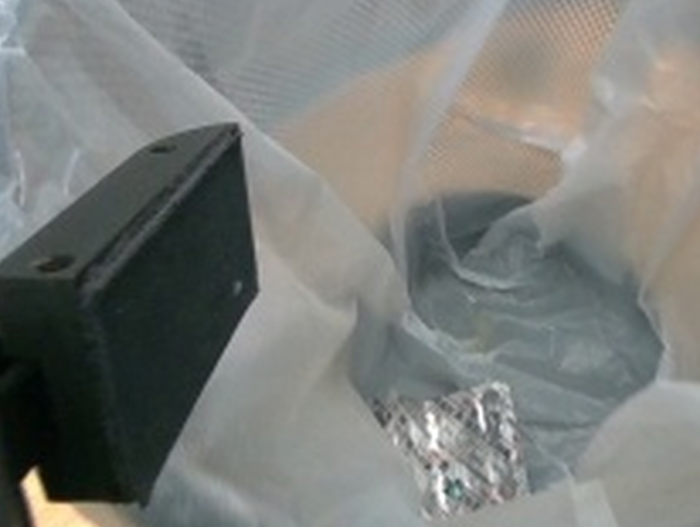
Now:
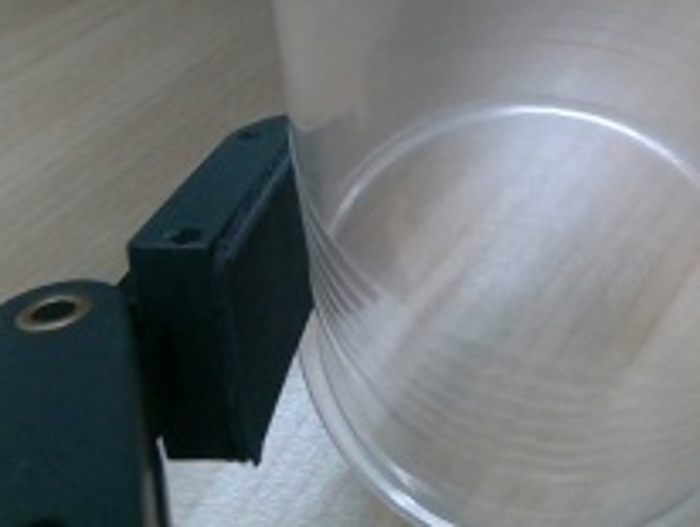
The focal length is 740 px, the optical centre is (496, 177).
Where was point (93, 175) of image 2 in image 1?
out of view
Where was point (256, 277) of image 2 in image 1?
on the gripper
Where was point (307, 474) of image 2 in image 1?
out of view
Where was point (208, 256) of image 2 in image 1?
on the gripper
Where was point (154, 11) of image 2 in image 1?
out of view
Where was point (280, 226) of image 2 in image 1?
on the gripper
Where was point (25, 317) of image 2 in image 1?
on the gripper
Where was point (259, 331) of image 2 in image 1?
on the gripper
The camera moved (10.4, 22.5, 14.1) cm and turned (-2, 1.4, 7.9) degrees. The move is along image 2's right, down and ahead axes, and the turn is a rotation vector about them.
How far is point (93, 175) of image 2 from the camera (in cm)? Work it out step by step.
Match in image 1: out of view, so can't triangulate
Estimated depth ≈ 16.6 cm
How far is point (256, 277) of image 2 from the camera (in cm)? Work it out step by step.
Match in image 1: it moves with the camera, so can't triangulate
Estimated depth ≈ 8.1 cm
